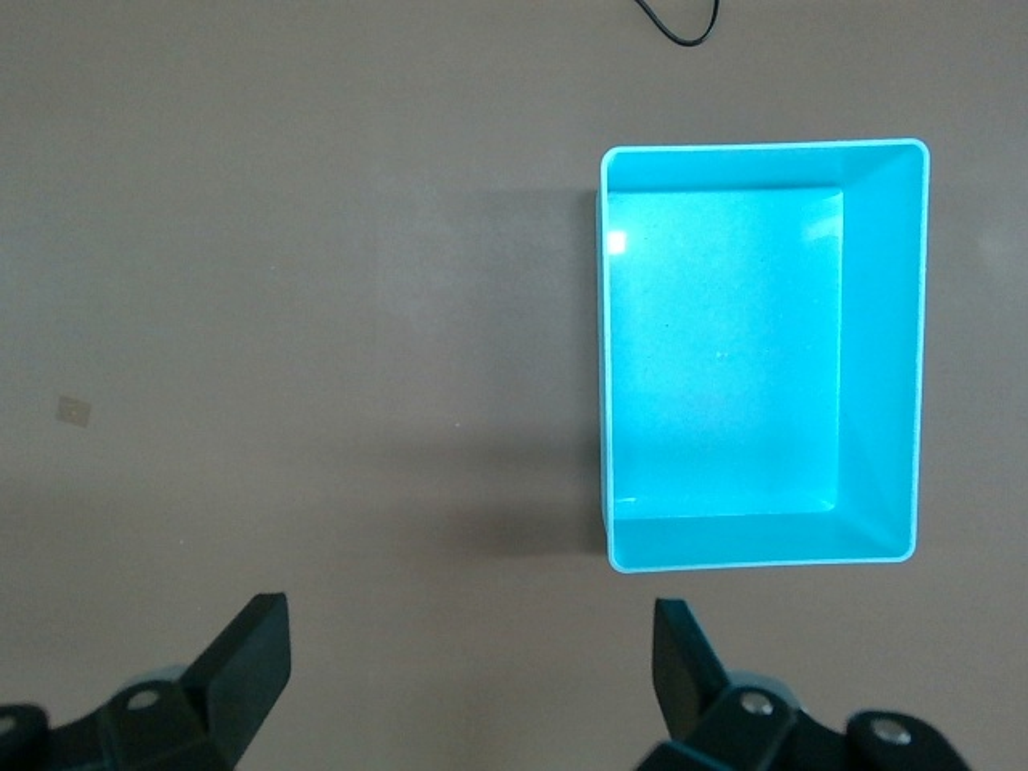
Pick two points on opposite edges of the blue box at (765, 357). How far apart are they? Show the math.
True size ≈ 31.8 cm
Edge pixels: (762, 145), (769, 564)
Size in pixels = sqrt((769 - 762)^2 + (564 - 145)^2) = 419 px
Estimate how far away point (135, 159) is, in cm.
54.2
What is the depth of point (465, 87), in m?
0.54
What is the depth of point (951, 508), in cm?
57.8
